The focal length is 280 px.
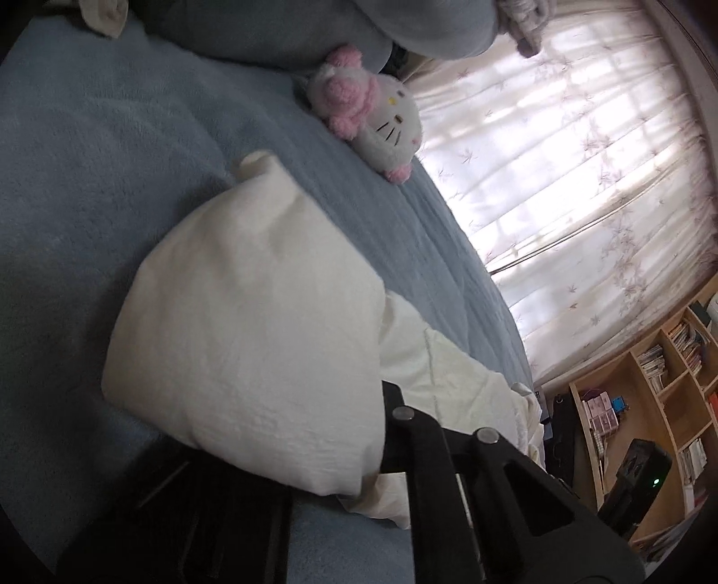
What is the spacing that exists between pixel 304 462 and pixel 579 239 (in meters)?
1.88

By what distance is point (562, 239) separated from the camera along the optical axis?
51.77 inches

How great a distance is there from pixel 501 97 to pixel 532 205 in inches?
25.25

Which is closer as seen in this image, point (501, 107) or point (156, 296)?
point (156, 296)

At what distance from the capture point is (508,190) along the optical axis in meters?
1.30

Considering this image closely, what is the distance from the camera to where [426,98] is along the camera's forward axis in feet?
3.85

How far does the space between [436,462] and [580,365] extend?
2231 millimetres

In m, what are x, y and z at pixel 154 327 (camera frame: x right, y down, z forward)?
(-0.058, 0.011, 0.064)

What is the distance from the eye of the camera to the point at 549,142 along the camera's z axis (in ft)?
3.58

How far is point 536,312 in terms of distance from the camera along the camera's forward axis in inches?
61.23

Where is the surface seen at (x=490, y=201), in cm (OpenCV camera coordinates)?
(75.3, -49.6, 135.4)

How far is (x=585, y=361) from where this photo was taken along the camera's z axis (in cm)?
146.9

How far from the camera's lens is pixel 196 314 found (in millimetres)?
68

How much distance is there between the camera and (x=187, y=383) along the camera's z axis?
60 mm

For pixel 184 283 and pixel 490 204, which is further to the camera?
pixel 490 204

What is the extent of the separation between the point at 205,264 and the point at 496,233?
1641 mm

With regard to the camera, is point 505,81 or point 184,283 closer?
point 184,283

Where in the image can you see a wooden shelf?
(651,404)
